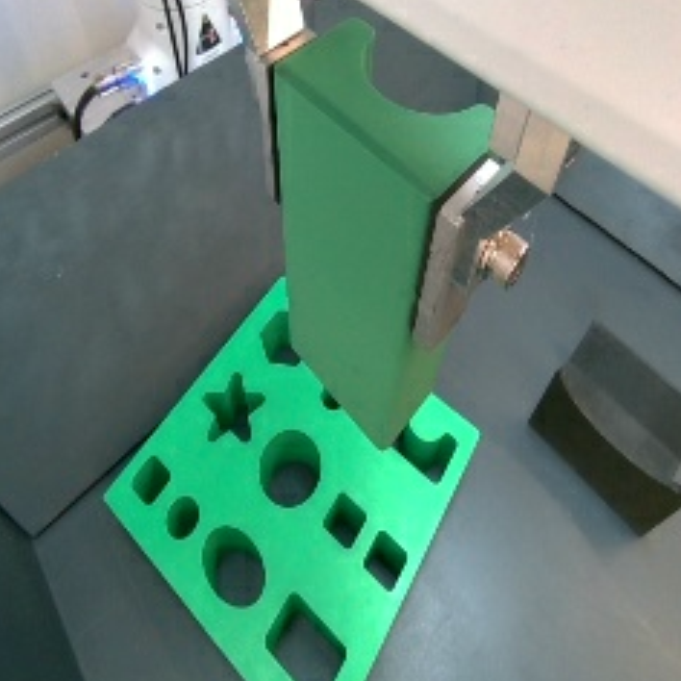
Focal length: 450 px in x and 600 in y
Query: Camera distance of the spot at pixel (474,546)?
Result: Approximately 39.8 cm
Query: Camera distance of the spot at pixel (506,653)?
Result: Approximately 36.1 cm
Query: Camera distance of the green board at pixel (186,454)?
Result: Approximately 37.8 cm
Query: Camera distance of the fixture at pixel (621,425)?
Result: Approximately 44.3 cm
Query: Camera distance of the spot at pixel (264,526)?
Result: Approximately 35.3 cm
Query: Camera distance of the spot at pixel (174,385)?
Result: Approximately 45.5 cm
